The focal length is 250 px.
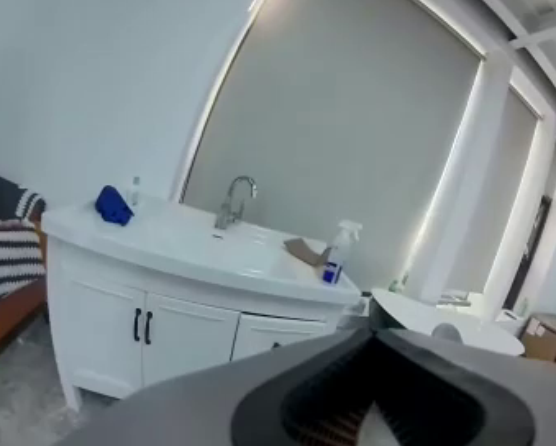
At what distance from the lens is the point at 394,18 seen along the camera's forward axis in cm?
120.7

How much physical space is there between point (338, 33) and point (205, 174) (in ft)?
3.618

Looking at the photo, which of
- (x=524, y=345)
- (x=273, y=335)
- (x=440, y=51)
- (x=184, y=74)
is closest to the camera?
(x=273, y=335)

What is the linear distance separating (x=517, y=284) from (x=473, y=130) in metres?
2.119

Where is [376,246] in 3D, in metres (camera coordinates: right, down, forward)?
(0.649, 0.168, 1.571)

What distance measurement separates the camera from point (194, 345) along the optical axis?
0.828 metres

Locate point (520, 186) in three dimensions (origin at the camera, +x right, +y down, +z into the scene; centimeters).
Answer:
(232.1, -36.4, 162.0)

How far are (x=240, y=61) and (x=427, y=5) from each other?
1361 millimetres

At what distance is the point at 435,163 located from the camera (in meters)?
1.483

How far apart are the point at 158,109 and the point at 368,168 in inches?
45.91

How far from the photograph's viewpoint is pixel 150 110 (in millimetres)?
1088

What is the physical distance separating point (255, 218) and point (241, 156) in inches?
13.51

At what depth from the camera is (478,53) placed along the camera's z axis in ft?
4.168

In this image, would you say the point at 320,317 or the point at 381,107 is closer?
the point at 320,317

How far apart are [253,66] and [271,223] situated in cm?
86.5

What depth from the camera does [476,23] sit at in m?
1.061

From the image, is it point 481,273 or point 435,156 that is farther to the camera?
point 481,273

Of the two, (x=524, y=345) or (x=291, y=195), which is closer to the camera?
(x=291, y=195)

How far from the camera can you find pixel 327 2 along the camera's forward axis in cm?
116.6

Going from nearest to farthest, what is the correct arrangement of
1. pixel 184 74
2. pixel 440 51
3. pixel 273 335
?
pixel 273 335
pixel 184 74
pixel 440 51

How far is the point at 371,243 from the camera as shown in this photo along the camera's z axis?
1.563m

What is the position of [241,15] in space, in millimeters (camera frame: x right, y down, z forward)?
(-246, -974, 1024)

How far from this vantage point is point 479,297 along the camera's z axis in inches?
72.71
